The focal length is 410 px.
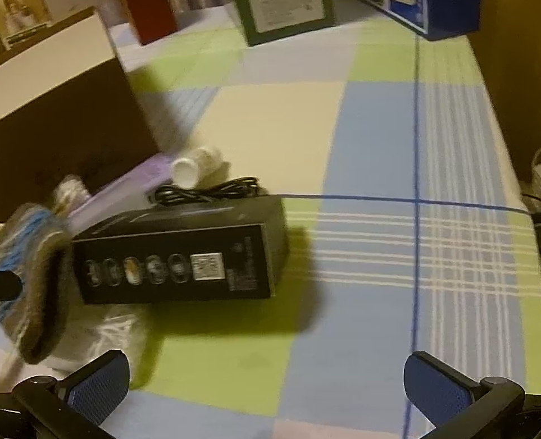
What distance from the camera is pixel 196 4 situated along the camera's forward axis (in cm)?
144.9

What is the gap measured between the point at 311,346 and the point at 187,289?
3.29 inches

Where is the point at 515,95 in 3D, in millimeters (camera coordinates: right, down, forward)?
(456, -242, 669)

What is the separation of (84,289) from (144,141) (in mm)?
186

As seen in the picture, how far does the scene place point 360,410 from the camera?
21.5 cm

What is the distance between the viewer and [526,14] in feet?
1.81

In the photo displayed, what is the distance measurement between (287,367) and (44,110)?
0.29 m

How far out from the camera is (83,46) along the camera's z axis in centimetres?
47.6

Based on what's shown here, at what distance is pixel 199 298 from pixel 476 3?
48.7 cm

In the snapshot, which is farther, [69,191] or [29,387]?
[69,191]

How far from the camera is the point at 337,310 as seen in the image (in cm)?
26.3

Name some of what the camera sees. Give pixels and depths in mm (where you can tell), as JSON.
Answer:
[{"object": "black carton", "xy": [183, 259], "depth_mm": 230}, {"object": "sock", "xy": [40, 280], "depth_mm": 222}, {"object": "coiled black cable", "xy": [207, 191]}]

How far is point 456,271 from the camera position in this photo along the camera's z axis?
0.26 meters

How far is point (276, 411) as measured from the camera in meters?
0.22

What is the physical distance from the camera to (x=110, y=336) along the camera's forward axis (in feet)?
0.82

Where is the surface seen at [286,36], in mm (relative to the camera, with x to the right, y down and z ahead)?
(21, -249, 534)

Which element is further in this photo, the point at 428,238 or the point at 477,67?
the point at 477,67

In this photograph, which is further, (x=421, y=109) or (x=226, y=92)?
(x=226, y=92)
